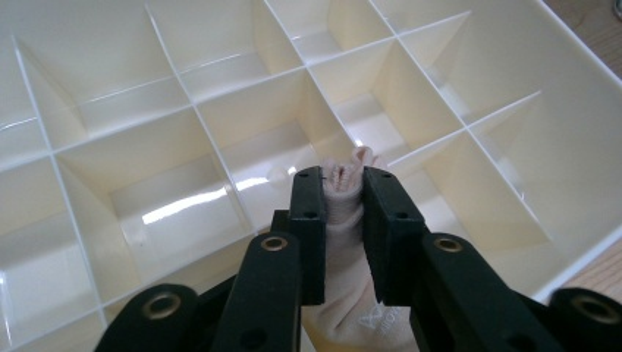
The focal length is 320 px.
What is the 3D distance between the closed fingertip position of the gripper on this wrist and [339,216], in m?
0.015

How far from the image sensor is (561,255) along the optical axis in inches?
4.68

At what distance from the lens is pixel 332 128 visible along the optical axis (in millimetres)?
157

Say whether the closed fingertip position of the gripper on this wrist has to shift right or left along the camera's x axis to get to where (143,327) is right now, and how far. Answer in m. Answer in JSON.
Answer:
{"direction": "left", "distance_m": 0.038}

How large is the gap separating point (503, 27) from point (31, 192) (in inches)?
9.86

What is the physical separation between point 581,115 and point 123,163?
22.9 centimetres

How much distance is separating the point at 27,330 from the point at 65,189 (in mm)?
75

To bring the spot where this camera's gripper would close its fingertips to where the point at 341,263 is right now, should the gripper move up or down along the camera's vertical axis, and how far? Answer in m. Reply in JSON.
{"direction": "down", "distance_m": 0.021}

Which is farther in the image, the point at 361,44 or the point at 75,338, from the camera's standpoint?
the point at 361,44

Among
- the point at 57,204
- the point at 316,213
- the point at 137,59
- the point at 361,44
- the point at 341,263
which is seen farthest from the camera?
the point at 361,44

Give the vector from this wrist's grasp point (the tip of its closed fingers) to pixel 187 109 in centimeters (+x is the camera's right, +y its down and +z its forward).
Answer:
(-6.4, -3.6, 2.7)

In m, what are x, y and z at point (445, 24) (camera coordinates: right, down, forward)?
(0.080, -0.090, 0.187)

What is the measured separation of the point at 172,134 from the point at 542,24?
19.1 cm

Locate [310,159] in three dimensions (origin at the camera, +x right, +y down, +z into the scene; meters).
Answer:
(0.000, -0.010, 0.190)

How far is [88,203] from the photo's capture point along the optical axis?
136 mm

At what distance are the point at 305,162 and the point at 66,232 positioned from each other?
12.9 cm

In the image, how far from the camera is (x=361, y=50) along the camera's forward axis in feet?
0.554

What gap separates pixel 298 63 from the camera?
163mm

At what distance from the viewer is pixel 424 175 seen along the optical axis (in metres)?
0.197

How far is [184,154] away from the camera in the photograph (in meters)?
0.169

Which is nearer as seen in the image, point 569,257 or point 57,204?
point 569,257

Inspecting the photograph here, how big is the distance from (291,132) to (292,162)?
1.9 cm

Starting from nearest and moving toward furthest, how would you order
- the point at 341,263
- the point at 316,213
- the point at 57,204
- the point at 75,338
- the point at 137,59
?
the point at 316,213
the point at 341,263
the point at 75,338
the point at 57,204
the point at 137,59

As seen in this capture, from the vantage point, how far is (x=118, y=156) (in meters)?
0.144

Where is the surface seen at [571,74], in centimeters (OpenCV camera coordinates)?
(13.1, -5.1, 15.7)

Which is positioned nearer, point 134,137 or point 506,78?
point 134,137

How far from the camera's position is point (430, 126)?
17.8 centimetres
